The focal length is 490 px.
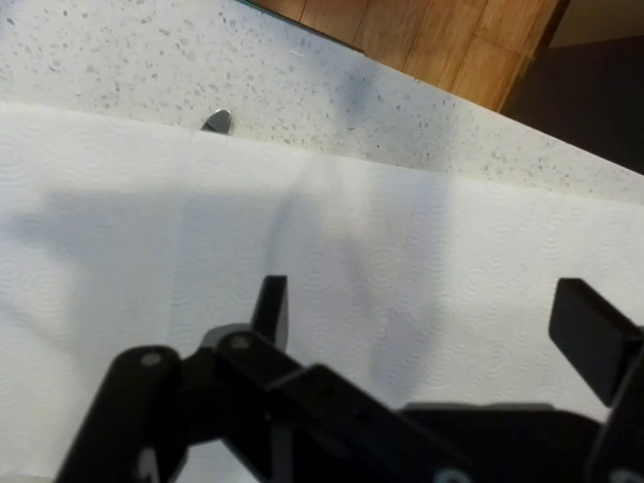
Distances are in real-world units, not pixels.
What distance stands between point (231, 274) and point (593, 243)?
0.284m

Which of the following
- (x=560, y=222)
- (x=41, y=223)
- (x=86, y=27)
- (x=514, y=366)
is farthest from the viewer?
(x=514, y=366)

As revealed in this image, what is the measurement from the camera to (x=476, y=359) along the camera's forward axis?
1.332ft

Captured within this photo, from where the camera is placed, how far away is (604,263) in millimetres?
397

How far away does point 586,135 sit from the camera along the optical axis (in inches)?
35.25

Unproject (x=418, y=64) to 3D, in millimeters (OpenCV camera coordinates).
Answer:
(237, -435, 1211)

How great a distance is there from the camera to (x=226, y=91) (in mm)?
320

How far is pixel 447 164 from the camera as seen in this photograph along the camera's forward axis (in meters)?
0.354

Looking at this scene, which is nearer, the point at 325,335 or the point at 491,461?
the point at 491,461

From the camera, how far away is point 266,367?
4.15 inches

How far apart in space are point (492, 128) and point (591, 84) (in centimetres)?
74.3

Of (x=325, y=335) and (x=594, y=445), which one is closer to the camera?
(x=594, y=445)

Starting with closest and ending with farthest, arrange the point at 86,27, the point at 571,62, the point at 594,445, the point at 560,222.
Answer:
the point at 594,445, the point at 86,27, the point at 560,222, the point at 571,62

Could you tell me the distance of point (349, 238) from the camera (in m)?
0.360

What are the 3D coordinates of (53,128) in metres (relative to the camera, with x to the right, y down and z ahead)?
(-0.169, -0.071, 0.312)

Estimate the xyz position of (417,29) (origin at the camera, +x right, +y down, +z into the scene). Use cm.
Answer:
(23.0, -51.0, 118.6)

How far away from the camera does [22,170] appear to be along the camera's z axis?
31.7 cm

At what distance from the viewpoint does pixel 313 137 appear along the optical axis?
0.336 m

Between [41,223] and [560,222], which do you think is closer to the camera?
[41,223]

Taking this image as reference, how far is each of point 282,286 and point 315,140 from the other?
8.14 inches

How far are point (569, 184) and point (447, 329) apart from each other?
0.145 meters

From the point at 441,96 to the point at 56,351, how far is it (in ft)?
1.078

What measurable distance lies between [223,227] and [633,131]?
0.741 metres
